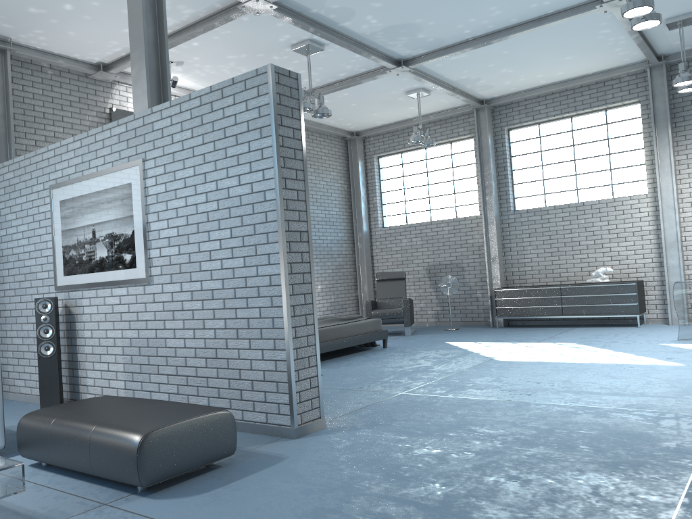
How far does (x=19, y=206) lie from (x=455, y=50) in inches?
219

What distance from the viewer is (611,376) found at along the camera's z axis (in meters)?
5.32

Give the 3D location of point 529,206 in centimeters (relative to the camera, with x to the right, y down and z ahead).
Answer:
(324, -94, 1058)

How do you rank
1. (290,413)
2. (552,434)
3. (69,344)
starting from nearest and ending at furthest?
(552,434), (290,413), (69,344)

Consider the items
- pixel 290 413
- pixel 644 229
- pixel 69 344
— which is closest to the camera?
pixel 290 413

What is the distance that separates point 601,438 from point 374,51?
19.3 ft

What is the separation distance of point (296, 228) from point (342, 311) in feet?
25.9

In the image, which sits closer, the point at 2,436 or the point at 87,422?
the point at 87,422

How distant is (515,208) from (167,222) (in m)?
7.48

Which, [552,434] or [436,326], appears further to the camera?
[436,326]

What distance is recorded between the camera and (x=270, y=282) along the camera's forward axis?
4047 millimetres

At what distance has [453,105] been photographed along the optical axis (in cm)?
1077

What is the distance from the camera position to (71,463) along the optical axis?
333cm

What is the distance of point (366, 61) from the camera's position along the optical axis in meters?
8.30

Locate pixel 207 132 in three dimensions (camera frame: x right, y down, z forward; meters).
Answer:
(-1.02, -0.94, 4.40)

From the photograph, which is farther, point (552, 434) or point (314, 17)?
point (314, 17)

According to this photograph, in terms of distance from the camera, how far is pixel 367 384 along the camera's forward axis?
576 centimetres

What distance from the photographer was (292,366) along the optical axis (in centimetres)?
396

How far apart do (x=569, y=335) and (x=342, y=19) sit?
5.27m

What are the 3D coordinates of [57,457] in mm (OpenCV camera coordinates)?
(-1642, 1130, 3414)

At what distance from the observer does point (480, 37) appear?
766cm

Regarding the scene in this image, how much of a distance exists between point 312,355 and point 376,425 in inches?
25.8

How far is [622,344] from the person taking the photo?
7.26 meters
